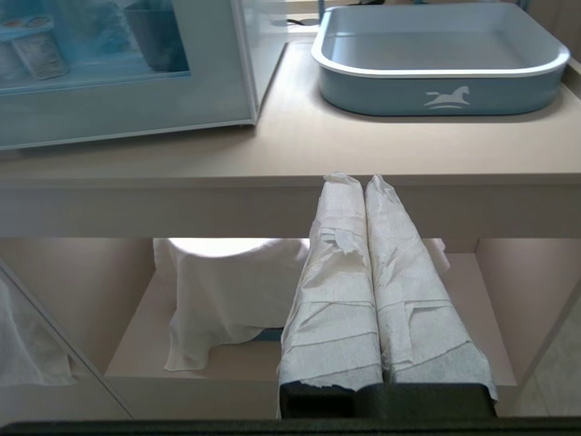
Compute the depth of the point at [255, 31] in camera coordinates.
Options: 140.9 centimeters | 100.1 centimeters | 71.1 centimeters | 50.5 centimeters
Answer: 50.5 centimeters
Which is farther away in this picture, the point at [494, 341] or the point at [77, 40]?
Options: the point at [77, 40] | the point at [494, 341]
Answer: the point at [494, 341]
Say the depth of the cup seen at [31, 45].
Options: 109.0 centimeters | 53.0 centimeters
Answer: 53.0 centimeters
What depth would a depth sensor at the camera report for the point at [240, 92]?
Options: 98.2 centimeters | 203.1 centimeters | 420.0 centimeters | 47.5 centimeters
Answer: 47.5 centimeters
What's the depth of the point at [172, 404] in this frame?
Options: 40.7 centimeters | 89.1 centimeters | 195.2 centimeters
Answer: 89.1 centimeters
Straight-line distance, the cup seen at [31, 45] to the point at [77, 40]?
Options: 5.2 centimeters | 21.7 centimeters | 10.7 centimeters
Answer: 5.2 centimeters
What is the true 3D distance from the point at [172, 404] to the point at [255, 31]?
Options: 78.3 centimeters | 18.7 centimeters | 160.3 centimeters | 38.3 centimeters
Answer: 78.3 centimeters
